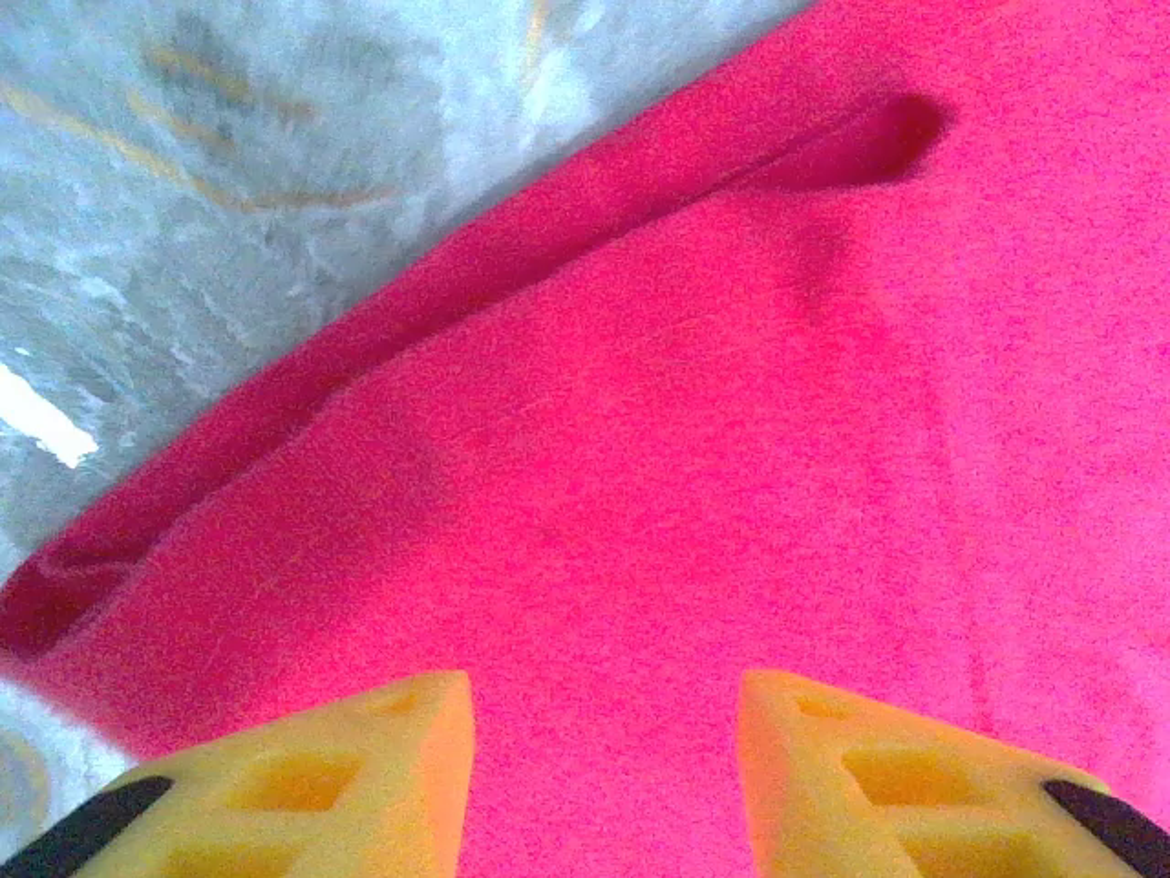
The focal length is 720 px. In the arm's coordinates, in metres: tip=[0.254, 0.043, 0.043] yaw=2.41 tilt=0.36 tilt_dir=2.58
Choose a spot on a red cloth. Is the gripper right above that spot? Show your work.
Red cloth: at (794, 385)
Spot straight below the gripper: (537, 581)
Error right in the image ≈ 0.047 m
Error up in the image ≈ 0.030 m
Image right, in the arm's axes = (cos(yaw), sin(yaw)) = (cos(2.41), sin(2.41)) = (-0.744, 0.668)
Image up, in the arm's axes = (-sin(yaw), cos(yaw)) = (-0.668, -0.744)
Move = error right × image right + error up × image up = 0.047 × (-0.744, 0.668) + 0.030 × (-0.668, -0.744) = (-0.055, 0.009) m
Goal = tip + move = (0.254, 0.043) + (-0.055, 0.009) = (0.199, 0.052) m
Length of the move = √((-0.055)² + 0.009²) = 0.056 m
Lined up (within 0.02 m)? 0.056 ≥ 0.02, so no
